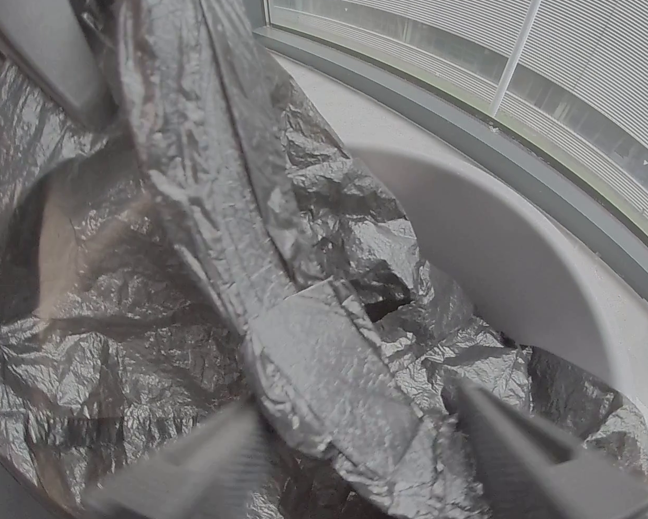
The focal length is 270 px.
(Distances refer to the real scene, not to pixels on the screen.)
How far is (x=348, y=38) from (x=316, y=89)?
190 millimetres

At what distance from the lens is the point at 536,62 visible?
0.984ft

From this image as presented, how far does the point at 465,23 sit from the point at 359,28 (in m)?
0.29

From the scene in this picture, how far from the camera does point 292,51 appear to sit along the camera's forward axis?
0.68 m

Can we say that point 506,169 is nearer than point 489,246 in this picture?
No

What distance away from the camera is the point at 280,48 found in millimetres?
706

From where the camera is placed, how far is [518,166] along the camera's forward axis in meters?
0.38

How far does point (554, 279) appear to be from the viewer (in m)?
0.09

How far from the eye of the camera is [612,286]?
0.30m

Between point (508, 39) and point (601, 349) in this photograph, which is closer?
point (601, 349)

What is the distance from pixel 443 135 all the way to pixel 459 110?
0.07 meters

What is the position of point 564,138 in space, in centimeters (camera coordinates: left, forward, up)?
(-42.0, 33.9, 21.3)

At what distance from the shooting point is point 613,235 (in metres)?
0.30

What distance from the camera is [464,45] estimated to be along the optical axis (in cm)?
38.3

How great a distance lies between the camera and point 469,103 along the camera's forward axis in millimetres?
454

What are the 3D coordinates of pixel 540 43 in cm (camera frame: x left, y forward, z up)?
(-33.8, 27.3, 35.1)

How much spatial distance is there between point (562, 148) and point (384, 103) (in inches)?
15.16

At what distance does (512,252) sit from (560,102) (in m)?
0.45

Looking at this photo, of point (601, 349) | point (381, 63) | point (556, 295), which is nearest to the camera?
point (601, 349)

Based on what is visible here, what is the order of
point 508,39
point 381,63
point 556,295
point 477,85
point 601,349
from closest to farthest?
point 601,349 → point 556,295 → point 508,39 → point 477,85 → point 381,63

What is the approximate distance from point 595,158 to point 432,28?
1.323 feet

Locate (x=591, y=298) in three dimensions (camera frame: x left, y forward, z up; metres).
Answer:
(-0.107, 0.078, -0.018)

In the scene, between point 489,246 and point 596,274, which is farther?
point 596,274
